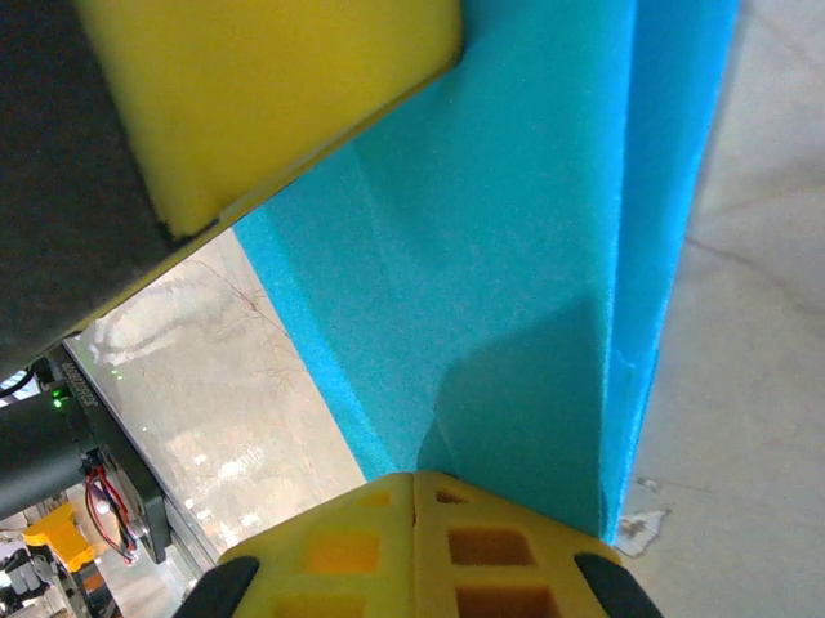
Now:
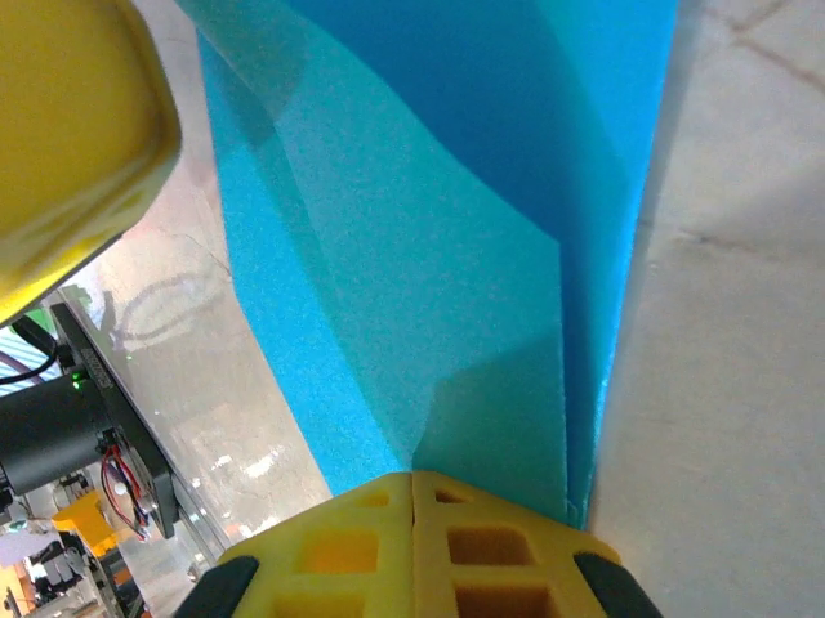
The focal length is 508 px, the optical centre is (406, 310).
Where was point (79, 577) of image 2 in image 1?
[47, 586]
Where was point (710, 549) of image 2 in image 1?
out of view
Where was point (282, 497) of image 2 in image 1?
hidden
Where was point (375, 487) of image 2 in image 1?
on the gripper
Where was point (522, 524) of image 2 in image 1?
on the gripper
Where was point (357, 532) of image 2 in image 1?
on the gripper
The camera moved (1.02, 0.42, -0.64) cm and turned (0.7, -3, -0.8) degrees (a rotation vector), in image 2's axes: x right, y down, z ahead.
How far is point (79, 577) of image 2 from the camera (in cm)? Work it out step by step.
Same point in image 1: (47, 586)
Lens distortion: small
Corrected for the turn = (47, 586) rotated by (-0.7, 3, 0.8) degrees = (80, 580)
Disparity in y = 580 - 577 = 3 px, too small to triangulate
Estimated depth ≈ 281.1 cm
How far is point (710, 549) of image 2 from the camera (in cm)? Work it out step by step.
Same point in image 1: out of view, so can't triangulate
Estimated depth ≈ 5.5 cm
